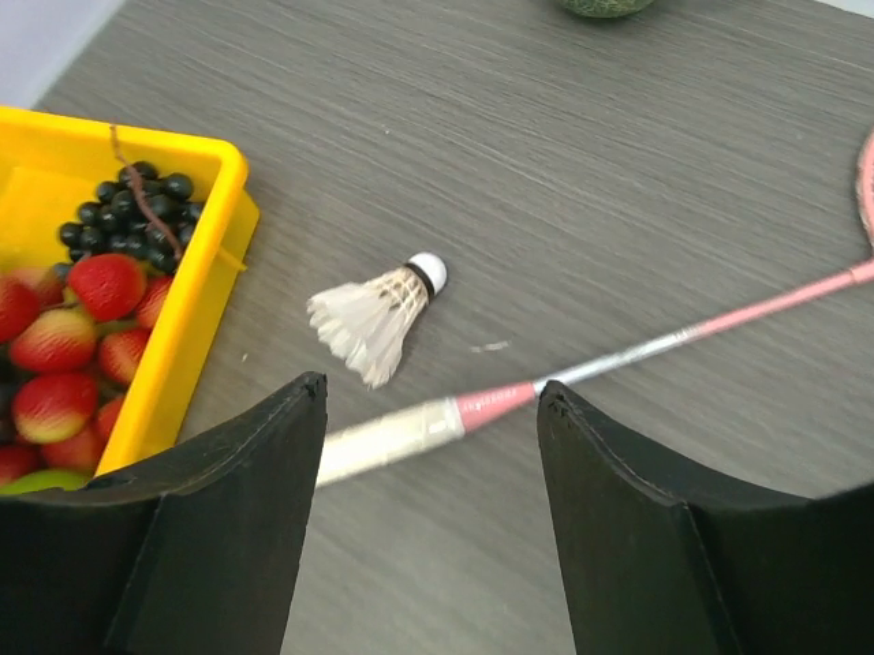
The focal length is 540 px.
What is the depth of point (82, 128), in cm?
33.8
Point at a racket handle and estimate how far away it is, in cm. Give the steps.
Location: (399, 435)
Edge pixels: (378, 418), (392, 461)
Apparent size = √((392 − 378)² + (461 − 418)²) = 45 px
Real size ≈ 2.5 cm
Depth = focal length × real size / apparent size = 540 × 2.5 / 45 = 30.0 cm
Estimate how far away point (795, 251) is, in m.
0.318
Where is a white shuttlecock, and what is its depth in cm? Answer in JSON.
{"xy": [362, 321], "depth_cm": 28.5}
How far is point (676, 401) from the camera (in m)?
0.304
